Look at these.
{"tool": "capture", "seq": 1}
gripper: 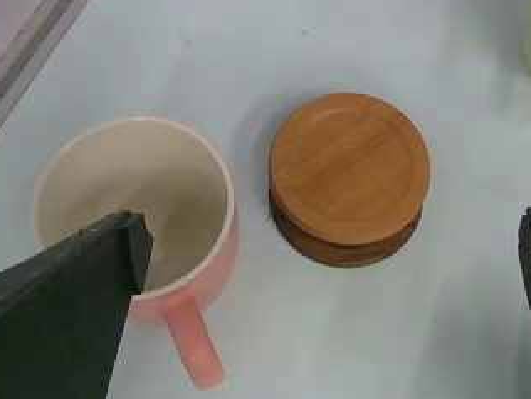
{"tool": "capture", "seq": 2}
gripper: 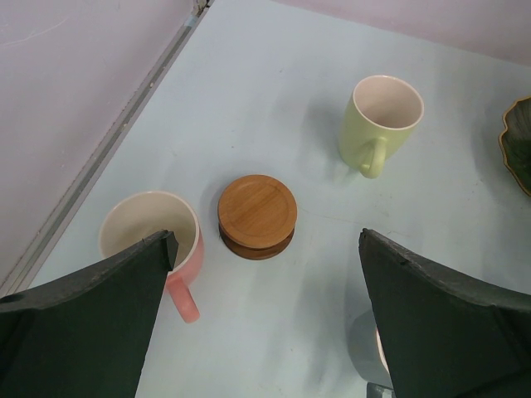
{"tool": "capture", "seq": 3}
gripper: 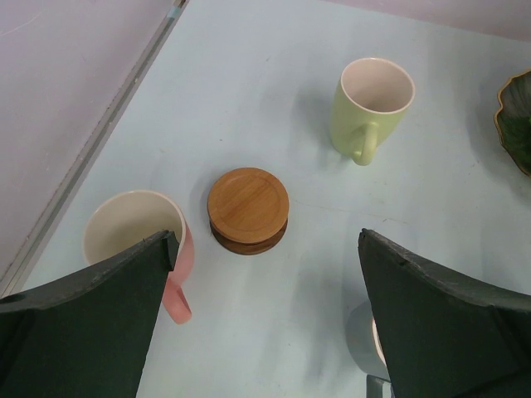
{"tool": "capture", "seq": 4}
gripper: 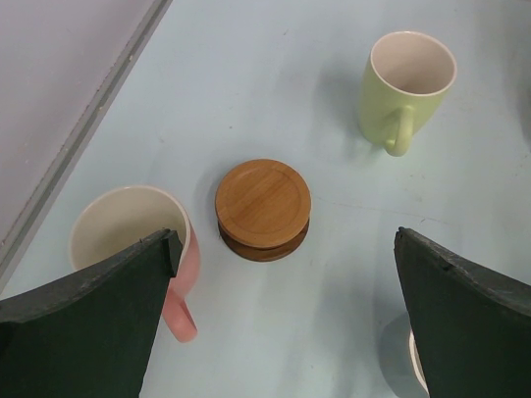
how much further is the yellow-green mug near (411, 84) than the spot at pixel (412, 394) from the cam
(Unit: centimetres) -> The yellow-green mug near (411, 84) is farther by 13.5 centimetres.
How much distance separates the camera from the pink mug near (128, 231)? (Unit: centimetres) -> It's roughly 31.9 centimetres from the lens.
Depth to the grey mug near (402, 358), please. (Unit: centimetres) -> Its depth is about 24.7 centimetres.
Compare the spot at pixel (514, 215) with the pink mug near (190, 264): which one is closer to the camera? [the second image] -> The closer one is the pink mug near (190, 264).
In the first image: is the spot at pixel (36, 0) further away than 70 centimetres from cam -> No
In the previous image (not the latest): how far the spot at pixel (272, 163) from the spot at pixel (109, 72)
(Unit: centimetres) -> It's about 29.2 centimetres.
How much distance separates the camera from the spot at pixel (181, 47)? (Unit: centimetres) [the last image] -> About 48.8 centimetres from the camera.
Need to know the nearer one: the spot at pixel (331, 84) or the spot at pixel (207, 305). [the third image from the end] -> The spot at pixel (207, 305), it seems.
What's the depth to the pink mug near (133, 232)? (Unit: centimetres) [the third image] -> Roughly 31.2 centimetres.
